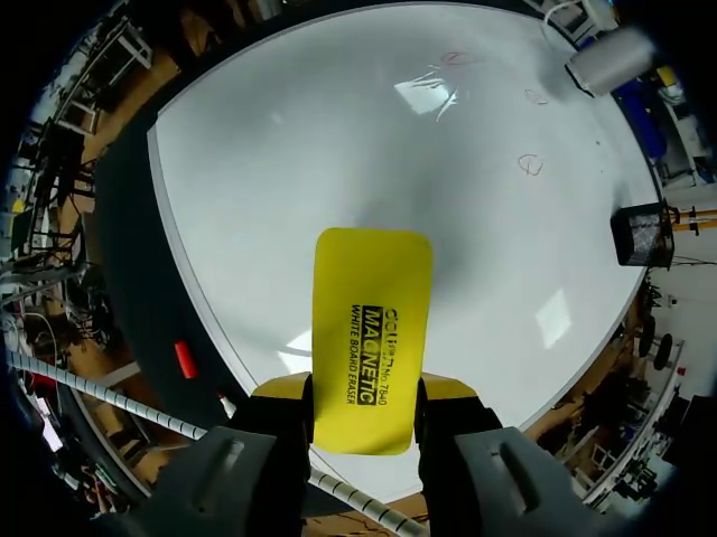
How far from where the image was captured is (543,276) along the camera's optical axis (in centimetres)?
18.3

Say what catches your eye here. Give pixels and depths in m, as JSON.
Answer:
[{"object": "eraser", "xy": [370, 337], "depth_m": 0.087}]

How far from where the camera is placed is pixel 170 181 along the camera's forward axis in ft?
0.563

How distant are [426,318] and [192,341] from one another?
0.222 meters

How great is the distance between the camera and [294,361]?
18.0 centimetres

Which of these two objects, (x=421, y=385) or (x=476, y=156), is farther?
(x=476, y=156)

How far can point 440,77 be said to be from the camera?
174 mm

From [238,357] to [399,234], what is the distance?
178 mm

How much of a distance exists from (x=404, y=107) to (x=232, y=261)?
205mm

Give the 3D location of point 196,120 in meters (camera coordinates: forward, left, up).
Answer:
(0.170, 0.187, 0.171)

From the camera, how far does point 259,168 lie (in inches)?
6.87

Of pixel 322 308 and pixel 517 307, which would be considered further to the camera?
pixel 517 307

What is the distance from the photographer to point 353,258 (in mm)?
89

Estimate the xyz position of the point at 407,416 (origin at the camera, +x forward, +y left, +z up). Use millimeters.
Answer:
(85, -18, -60)

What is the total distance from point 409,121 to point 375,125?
3.1cm

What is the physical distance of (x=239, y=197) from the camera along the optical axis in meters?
0.175

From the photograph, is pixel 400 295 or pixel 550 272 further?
pixel 550 272

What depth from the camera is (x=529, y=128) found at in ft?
0.584
